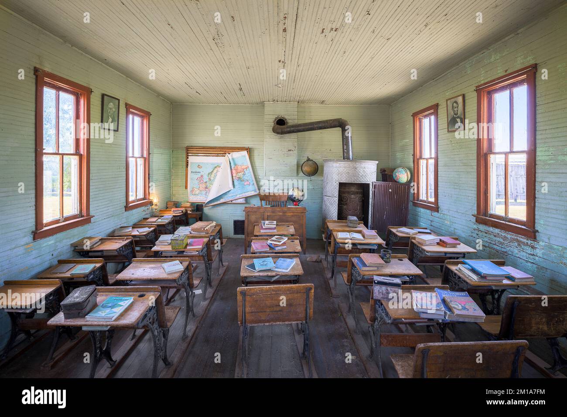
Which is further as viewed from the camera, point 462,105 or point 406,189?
point 406,189

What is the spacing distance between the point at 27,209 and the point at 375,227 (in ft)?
21.8

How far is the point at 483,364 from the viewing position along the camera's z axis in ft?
6.10

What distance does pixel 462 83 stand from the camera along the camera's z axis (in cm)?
520

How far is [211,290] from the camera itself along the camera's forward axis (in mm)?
4805

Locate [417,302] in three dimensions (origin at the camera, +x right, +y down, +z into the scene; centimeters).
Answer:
(119, 84, 252)

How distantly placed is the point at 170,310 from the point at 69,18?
393cm

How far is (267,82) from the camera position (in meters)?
6.51

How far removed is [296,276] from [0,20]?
4581 mm

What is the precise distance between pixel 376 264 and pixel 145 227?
14.9 ft

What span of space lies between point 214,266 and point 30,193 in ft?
10.8

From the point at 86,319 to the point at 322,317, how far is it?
2819mm

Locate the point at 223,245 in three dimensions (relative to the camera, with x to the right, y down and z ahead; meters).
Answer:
(-1.65, 1.03, 7.83)

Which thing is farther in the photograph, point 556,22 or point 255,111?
point 255,111

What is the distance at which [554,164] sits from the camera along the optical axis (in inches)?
138

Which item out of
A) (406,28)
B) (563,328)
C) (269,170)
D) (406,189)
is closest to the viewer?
(563,328)

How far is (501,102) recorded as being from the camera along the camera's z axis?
175 inches

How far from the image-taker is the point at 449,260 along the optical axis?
3730 mm

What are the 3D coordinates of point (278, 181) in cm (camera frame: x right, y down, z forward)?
(-15, -82, 865)

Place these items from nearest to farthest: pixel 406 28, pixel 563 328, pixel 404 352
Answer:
pixel 563 328 → pixel 404 352 → pixel 406 28

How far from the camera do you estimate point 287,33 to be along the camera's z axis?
414 cm

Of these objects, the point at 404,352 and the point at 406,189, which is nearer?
the point at 404,352

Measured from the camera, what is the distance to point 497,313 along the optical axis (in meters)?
3.64
